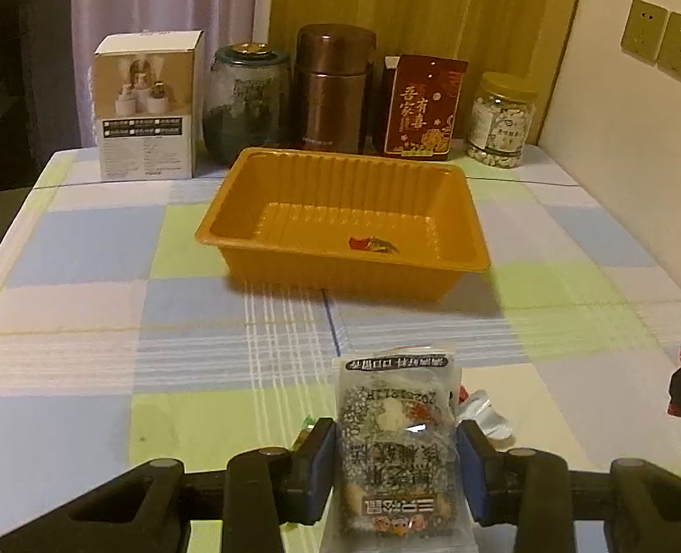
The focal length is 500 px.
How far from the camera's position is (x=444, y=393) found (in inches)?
5.99

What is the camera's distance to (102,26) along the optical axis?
1.290 m

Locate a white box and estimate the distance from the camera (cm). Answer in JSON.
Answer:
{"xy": [149, 106], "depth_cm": 58.2}

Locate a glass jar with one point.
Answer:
[246, 102]

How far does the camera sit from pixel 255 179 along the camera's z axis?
1.963 feet

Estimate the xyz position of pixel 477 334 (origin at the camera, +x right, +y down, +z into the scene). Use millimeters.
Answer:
(131, 55, 464)

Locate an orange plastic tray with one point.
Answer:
(253, 235)

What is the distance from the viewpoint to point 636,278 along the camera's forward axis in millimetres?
566

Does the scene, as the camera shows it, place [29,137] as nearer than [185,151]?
No

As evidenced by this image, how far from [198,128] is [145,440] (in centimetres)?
44.9

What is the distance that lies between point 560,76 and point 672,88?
0.910 ft

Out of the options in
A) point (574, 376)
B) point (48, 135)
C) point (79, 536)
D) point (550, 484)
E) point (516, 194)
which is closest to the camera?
point (79, 536)

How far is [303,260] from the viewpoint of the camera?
1.500ft

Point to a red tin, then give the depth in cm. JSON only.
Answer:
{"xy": [423, 109], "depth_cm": 70.1}

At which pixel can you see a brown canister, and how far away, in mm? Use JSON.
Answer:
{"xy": [336, 88], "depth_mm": 655}

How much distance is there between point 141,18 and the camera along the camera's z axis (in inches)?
52.25

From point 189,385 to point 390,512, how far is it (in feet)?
0.960

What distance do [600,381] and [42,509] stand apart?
0.491m

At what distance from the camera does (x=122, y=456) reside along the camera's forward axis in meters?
0.328

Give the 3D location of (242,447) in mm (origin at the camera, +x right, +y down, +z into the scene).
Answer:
(-75, 124, 348)

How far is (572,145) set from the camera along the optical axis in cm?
78.5

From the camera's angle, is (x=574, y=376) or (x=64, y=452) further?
(x=574, y=376)

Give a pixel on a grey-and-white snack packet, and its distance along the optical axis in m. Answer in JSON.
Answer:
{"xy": [396, 421], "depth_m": 0.147}
